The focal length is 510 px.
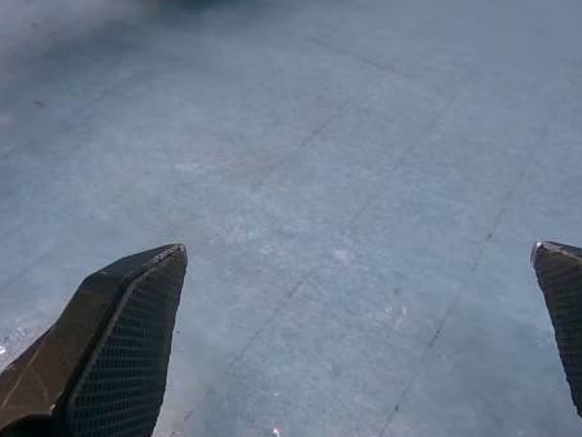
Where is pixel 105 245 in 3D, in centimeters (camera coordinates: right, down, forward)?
(-5.6, 0.8, 15.6)

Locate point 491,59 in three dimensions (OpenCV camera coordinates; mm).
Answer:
(92, -73, 228)

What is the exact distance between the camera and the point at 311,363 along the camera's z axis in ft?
0.409

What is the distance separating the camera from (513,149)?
181 mm

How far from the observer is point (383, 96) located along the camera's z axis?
0.688 feet

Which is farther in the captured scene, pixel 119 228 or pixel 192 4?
pixel 192 4

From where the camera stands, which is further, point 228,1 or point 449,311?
point 228,1

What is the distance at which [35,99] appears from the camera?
8.74 inches

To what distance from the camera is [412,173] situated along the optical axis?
173mm

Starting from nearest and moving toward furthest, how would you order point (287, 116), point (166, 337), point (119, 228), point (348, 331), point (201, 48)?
point (166, 337) → point (348, 331) → point (119, 228) → point (287, 116) → point (201, 48)

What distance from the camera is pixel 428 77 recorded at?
219mm

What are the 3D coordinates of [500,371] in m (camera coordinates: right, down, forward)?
(0.049, 0.036, 0.119)

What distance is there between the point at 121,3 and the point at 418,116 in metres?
0.194

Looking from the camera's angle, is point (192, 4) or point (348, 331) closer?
point (348, 331)

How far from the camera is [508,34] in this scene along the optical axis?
0.243 m

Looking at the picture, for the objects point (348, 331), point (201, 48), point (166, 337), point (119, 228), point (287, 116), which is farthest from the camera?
point (201, 48)

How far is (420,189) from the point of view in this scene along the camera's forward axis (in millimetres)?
167

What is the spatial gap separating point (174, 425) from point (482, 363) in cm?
7.3

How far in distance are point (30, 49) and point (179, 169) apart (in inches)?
5.42

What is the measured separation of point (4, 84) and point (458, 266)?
0.693ft

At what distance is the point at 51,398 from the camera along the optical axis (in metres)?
0.059

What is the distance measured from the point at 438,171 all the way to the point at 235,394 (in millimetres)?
100

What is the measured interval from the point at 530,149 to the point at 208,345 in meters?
0.131
